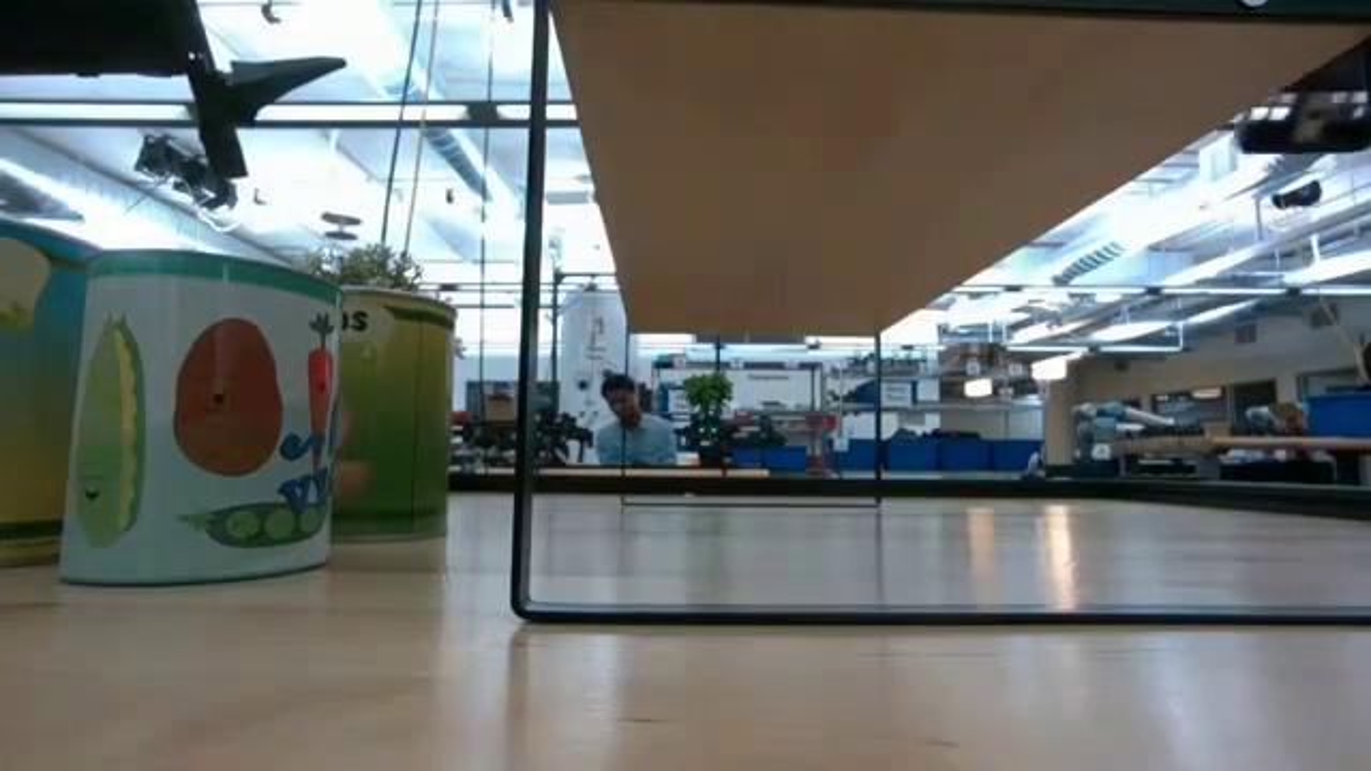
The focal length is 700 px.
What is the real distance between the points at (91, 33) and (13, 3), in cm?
3.2
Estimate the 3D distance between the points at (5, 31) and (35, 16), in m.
0.017
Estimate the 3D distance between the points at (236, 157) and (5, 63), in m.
0.114
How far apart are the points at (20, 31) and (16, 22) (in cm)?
0.4
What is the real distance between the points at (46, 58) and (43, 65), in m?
0.006
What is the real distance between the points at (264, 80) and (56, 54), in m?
0.102
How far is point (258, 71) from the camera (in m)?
0.462
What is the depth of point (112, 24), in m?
0.398
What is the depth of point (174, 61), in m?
0.421
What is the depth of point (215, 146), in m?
0.454
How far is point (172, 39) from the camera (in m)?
0.415
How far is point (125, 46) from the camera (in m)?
0.406
